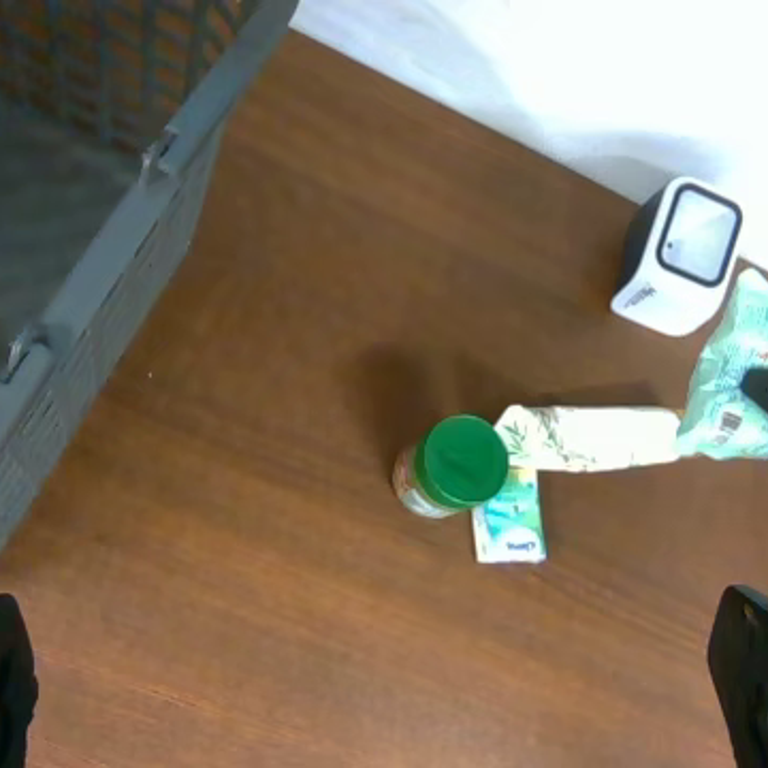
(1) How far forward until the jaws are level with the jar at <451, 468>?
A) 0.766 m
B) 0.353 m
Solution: B
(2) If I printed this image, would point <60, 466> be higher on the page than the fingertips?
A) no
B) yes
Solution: B
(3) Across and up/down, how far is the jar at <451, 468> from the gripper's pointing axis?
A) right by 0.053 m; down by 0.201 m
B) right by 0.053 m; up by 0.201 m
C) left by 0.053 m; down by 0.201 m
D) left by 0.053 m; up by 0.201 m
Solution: A
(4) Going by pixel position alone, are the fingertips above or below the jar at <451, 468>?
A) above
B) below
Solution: B
